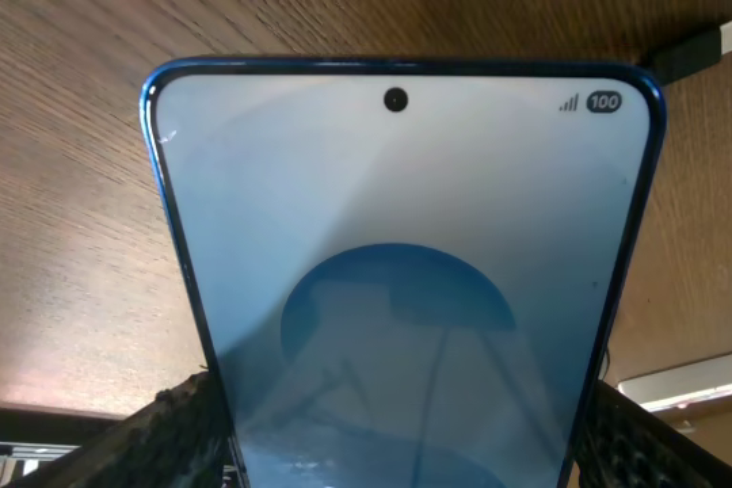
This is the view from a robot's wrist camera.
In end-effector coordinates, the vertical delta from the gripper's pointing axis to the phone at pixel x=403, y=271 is 34mm up.
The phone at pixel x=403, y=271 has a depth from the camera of 77mm.
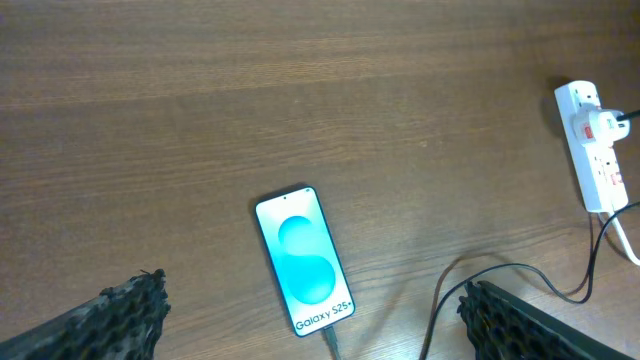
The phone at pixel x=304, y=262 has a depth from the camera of 370mm.
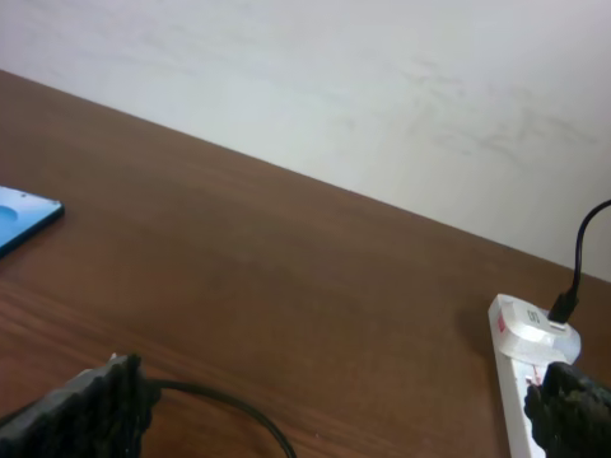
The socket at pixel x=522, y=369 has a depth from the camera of 348mm.
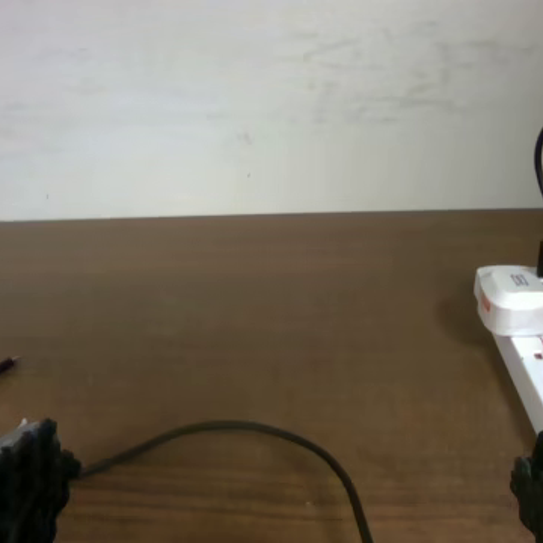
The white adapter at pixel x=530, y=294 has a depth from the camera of 341mm.
